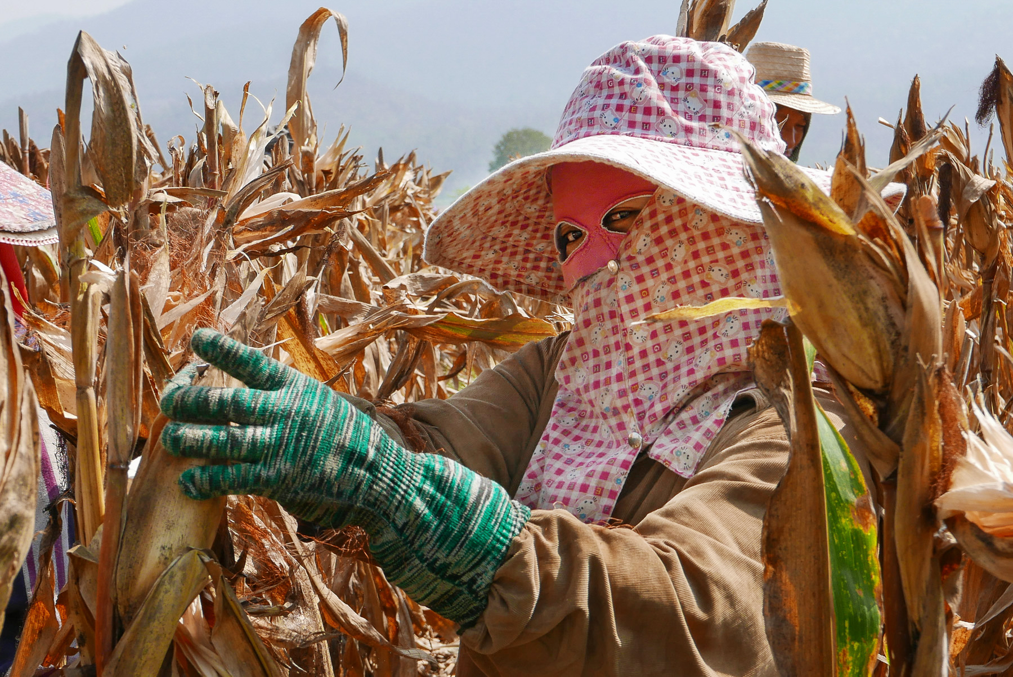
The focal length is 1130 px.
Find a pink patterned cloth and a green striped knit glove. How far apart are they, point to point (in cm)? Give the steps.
Pink patterned cloth: at (649, 359), depth ≈ 93.1 cm
Green striped knit glove: at (340, 475), depth ≈ 70.8 cm
Difference across the image ≈ 23.2 cm
Depth difference = 93.1 - 70.8 = 22.3 cm
Total distance = sqrt(difference across the image^2 + depth difference^2) = sqrt(23.2^2 + 22.3^2) = 32.2 cm
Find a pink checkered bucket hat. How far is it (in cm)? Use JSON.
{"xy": [627, 133], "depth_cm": 97.0}
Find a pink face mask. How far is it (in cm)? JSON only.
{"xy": [590, 211], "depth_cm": 97.1}
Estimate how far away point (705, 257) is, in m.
0.916
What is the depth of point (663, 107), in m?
0.965
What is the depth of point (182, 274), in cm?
87.6
